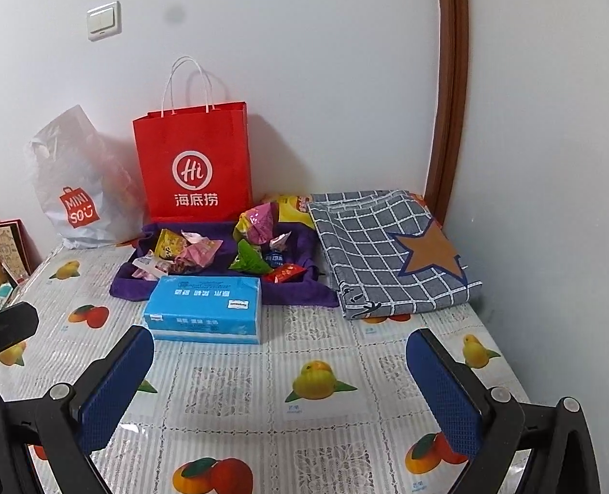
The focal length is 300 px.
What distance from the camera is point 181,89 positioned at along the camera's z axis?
54.6cm

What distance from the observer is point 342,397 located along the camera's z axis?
320mm

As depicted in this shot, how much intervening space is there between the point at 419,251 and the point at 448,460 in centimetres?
38.5

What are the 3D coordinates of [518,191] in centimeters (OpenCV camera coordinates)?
(40.6, -10.2, 44.9)

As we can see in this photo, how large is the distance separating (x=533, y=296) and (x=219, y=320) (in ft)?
1.716

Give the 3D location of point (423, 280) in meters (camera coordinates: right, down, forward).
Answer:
(0.206, 0.057, 0.482)

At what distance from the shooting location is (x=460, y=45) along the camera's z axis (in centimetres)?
49.4

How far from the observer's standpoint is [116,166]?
53.5 centimetres

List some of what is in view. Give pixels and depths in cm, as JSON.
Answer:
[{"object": "red paper bag", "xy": [195, 166], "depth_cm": 54.2}, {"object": "folded checked cloth", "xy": [386, 253], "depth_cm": 54.9}, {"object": "white Miniso plastic bag", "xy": [79, 185], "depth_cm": 47.0}, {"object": "fruit-print cover", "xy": [275, 398], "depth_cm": 31.5}, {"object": "blue tissue pack", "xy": [205, 309], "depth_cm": 36.1}, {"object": "purple cloth tray", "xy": [130, 284], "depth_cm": 42.4}]

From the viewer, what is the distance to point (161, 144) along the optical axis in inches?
19.96

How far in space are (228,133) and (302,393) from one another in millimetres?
448

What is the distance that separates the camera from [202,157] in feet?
1.750

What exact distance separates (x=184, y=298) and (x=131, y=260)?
198 millimetres

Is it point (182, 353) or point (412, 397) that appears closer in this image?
point (412, 397)

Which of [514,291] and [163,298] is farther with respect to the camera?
[514,291]

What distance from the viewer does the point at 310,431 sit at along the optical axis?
0.920ft

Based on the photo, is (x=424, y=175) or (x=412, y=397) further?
(x=424, y=175)

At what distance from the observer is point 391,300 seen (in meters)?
0.430
